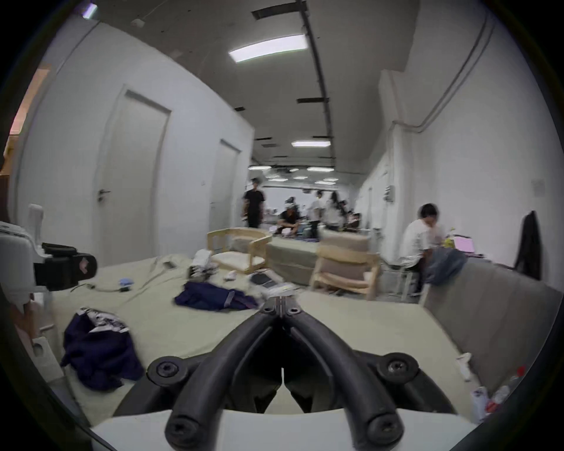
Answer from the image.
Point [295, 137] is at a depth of 8230 mm.
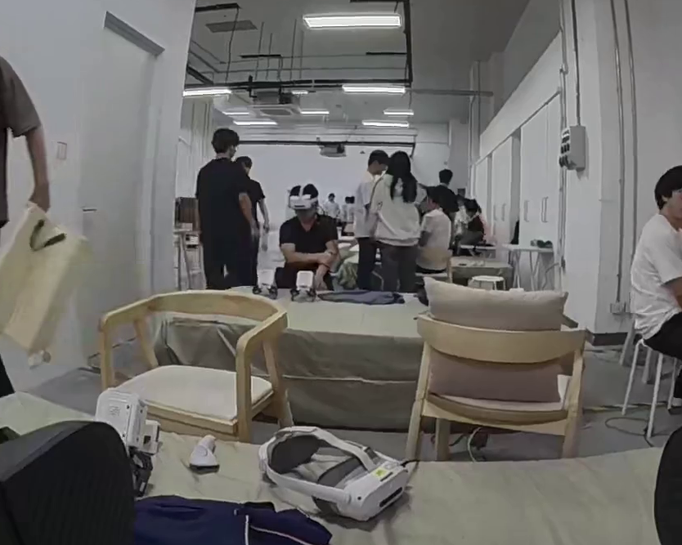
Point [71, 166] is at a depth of 2483 mm.
